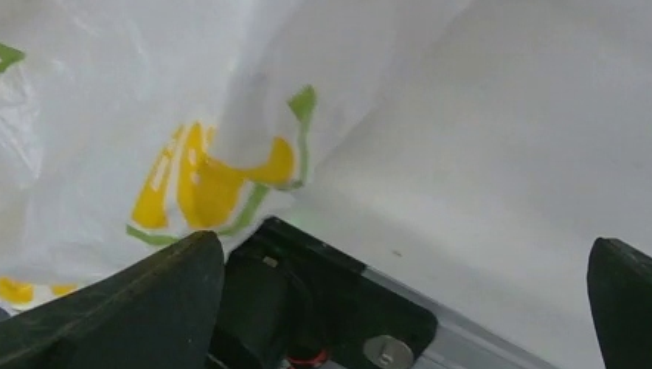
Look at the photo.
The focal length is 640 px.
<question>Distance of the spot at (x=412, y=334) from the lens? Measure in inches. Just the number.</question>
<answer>14.3</answer>
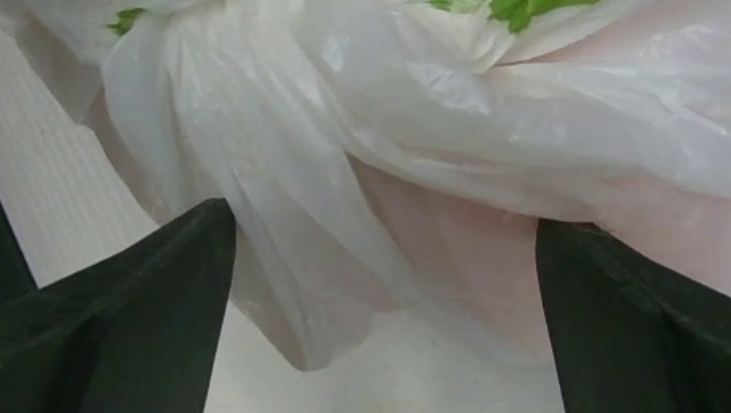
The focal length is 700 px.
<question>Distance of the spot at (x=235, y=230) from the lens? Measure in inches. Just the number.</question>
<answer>5.7</answer>
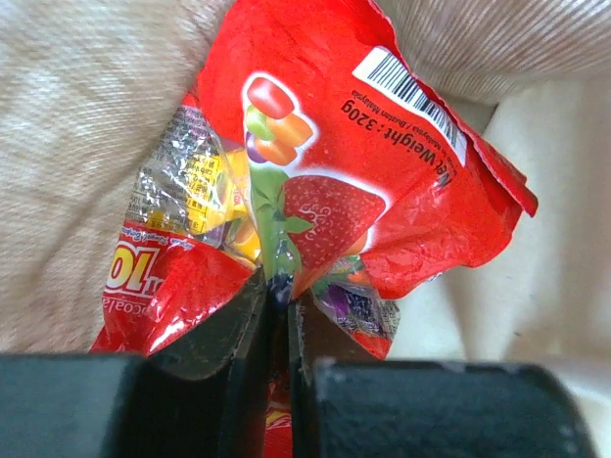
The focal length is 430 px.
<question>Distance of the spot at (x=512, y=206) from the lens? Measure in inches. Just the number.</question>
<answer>5.4</answer>
